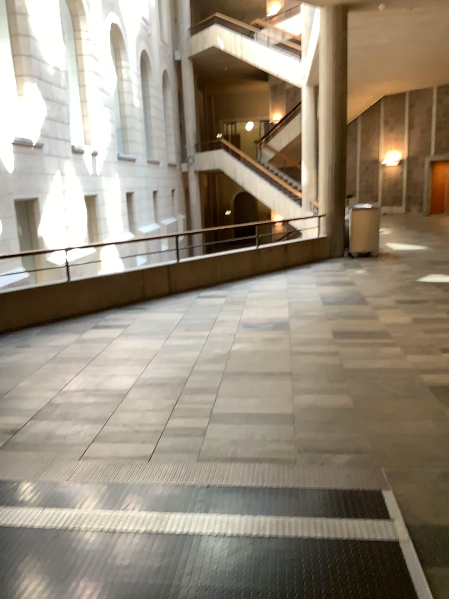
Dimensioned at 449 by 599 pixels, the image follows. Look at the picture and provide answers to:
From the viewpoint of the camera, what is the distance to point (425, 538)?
92.0 inches

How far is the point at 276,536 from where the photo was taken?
2.30 m

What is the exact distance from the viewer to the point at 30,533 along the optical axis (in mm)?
2375

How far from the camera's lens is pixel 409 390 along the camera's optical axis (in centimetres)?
392

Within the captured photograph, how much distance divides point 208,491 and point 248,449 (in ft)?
1.65

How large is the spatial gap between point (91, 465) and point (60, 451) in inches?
12.2

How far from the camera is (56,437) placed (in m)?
3.41

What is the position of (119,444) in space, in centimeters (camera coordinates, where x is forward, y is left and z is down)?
(329, 69, 100)

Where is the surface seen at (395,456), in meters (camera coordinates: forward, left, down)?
(3.00, -1.03, 0.98)

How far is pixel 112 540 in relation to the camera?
2.35 m

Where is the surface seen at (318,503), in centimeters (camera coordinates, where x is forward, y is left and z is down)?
(259, -49, 109)

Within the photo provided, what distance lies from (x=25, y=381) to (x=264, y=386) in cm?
215

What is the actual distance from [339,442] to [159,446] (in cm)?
116

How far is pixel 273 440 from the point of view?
3270 mm

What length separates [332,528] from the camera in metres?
2.31

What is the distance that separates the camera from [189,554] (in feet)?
7.34
